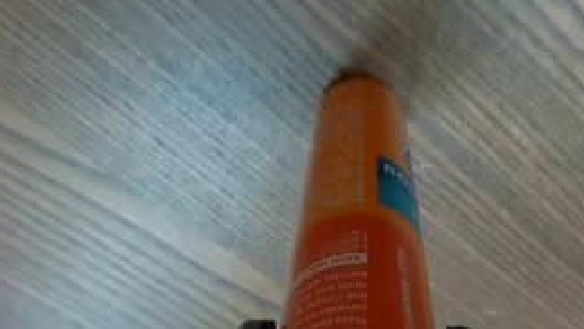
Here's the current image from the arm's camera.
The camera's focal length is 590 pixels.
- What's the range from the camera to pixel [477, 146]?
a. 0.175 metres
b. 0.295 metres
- a.
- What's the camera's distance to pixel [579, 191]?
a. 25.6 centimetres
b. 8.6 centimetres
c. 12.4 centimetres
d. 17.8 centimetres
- d.
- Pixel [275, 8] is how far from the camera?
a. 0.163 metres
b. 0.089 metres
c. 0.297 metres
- a.
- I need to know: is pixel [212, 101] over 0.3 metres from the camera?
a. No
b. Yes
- a.
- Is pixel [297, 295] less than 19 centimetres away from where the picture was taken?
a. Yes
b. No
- a.
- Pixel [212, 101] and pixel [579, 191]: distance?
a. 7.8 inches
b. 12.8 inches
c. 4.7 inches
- c.
